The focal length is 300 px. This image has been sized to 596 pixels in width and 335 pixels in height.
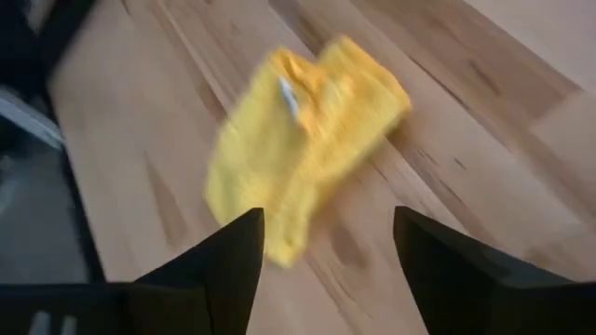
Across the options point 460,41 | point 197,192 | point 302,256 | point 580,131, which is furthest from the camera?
point 197,192

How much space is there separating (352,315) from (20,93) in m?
0.537

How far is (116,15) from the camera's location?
0.372m

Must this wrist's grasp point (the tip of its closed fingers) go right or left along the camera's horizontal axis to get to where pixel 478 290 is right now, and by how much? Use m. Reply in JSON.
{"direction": "right", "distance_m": 0.026}

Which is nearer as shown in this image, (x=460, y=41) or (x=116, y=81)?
(x=460, y=41)

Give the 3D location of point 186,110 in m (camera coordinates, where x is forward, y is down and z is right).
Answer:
(0.289, -0.057, -0.113)

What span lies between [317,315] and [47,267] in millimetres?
386

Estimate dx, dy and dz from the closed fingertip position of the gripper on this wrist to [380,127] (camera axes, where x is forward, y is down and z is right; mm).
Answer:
(79, -44, 37)

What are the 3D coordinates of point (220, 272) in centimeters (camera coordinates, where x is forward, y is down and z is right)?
(6.4, 2.2, -1.8)

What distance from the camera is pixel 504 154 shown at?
0.163 m

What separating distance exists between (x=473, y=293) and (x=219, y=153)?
0.720 feet

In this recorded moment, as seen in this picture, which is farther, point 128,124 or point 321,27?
point 128,124

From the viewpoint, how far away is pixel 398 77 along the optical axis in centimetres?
19.6

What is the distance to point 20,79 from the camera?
41.9 centimetres

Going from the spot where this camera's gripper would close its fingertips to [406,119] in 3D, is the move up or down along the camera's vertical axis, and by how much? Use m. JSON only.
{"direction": "up", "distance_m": 0.050}

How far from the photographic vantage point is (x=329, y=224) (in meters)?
0.207

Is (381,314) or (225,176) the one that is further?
(225,176)

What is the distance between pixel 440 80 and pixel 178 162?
0.233m

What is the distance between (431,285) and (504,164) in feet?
0.384

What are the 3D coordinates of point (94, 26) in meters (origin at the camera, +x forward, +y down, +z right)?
(0.396, -0.189, -0.278)

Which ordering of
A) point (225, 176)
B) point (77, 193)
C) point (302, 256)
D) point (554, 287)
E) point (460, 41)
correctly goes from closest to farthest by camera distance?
point (554, 287) < point (460, 41) < point (302, 256) < point (225, 176) < point (77, 193)

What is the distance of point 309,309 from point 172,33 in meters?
0.298

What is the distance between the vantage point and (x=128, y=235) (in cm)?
31.1

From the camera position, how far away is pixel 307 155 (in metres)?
0.204

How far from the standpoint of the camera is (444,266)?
0.241 feet

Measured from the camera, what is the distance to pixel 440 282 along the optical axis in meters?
0.076

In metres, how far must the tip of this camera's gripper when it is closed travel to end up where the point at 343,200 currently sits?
0.096
